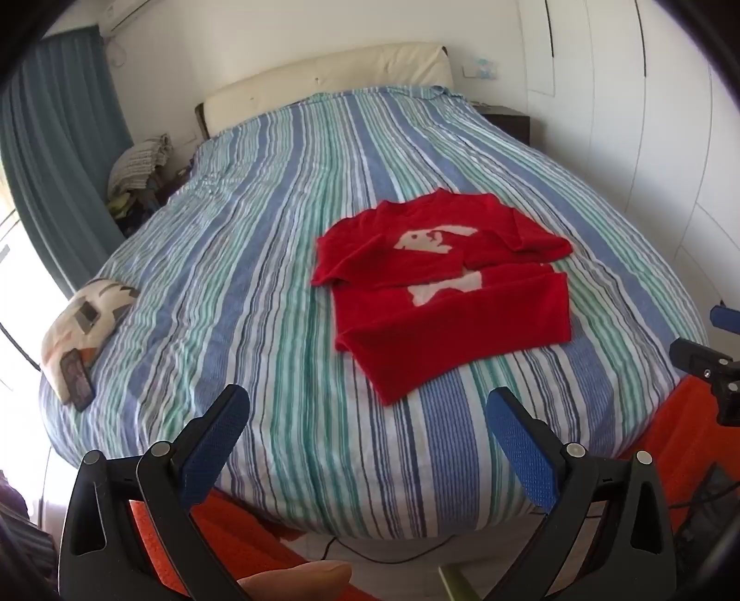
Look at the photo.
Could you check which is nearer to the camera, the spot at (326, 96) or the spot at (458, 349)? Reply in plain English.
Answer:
That would be the spot at (458, 349).
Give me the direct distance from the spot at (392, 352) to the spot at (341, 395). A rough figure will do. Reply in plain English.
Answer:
approx 8 centimetres
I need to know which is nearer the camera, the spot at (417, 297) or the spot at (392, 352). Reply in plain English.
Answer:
The spot at (392, 352) is nearer the lens.
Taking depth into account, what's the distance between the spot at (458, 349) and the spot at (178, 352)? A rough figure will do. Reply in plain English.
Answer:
It's about 41 centimetres.
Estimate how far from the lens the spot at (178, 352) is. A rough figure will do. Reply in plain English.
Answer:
Approximately 38 centimetres.
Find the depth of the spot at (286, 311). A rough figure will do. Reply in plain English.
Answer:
Estimated at 43 centimetres.
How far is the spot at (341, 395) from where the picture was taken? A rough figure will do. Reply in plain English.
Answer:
About 33 centimetres from the camera.
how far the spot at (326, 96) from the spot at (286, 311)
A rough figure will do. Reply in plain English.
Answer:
The distance is about 154 centimetres.
